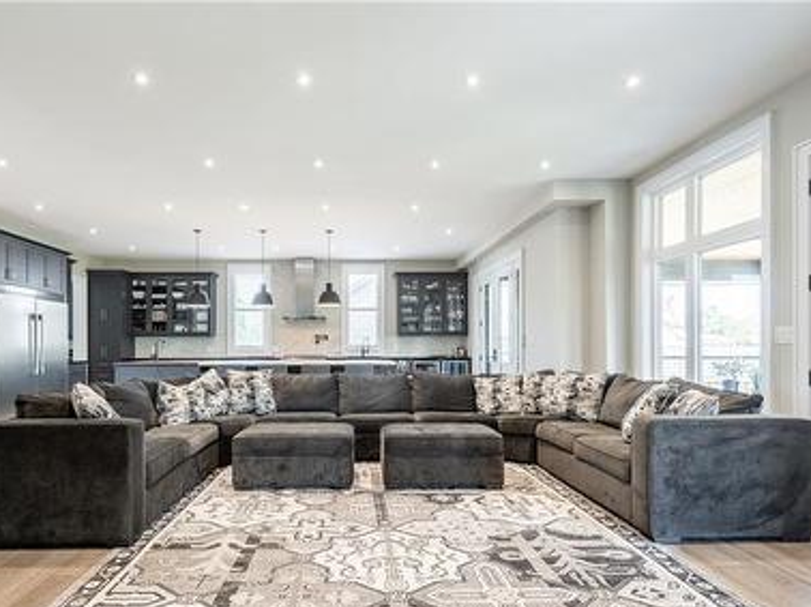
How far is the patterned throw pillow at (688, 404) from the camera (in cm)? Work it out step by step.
Edge pixels: (665, 410), (720, 409)
Physical size ≈ 34.1 cm
Size in the image = √((720 − 665)² + (410 − 409)²) = 55 px
Focal length ≈ 630 px
Depth = focal length × physical size / size in the image = 630 × 34.1 / 55 = 390.6 cm
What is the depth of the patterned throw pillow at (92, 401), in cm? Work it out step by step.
Edge pixels: (74, 414), (119, 414)
Physical size ≈ 28.2 cm
Size in the image = 119 − 74 = 45 px
Depth = focal length × physical size / size in the image = 630 × 28.2 / 45 = 394.8 cm
